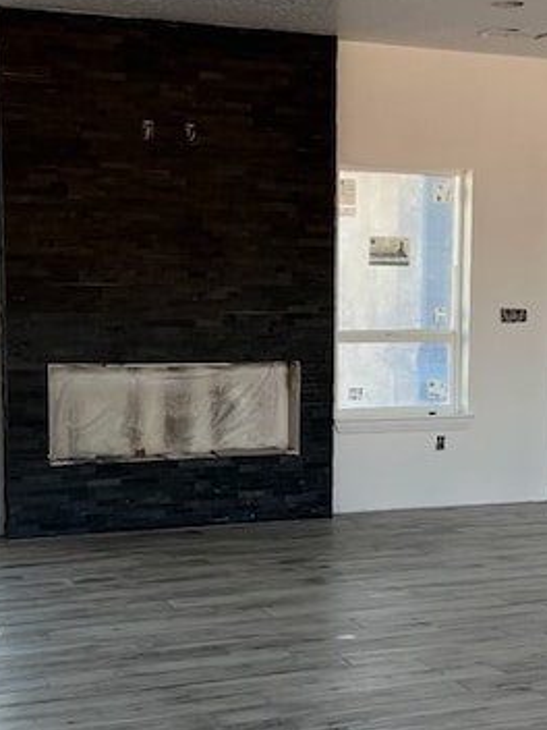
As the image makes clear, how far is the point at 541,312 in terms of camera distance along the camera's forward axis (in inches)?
311

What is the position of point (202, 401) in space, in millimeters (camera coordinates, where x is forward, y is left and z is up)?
(7210, 402, -210)

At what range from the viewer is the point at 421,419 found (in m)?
7.70

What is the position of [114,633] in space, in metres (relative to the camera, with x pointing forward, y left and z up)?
(4.98, 0.62, -1.06)

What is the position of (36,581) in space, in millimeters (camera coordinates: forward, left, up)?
(5868, 1093, -1003)

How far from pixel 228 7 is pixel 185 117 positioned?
684mm

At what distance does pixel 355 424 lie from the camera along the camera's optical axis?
24.8 ft

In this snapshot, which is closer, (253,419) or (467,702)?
(467,702)

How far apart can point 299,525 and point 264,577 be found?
133 centimetres

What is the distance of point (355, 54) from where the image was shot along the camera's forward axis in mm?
7445

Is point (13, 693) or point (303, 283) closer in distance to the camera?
point (13, 693)

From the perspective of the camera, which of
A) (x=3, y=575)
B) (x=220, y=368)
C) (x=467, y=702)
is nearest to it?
(x=467, y=702)

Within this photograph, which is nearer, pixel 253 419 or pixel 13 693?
pixel 13 693

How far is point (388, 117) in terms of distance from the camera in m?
7.52

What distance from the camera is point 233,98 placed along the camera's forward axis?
7.11 meters

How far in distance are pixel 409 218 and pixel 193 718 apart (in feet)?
14.3

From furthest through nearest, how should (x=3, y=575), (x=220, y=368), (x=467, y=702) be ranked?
(x=220, y=368) > (x=3, y=575) > (x=467, y=702)

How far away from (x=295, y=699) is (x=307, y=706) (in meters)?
0.07

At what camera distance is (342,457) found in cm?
756

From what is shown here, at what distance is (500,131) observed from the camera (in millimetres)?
7739

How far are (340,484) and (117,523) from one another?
1.39 m

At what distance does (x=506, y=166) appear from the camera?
7.77m

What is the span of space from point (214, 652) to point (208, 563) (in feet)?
5.05
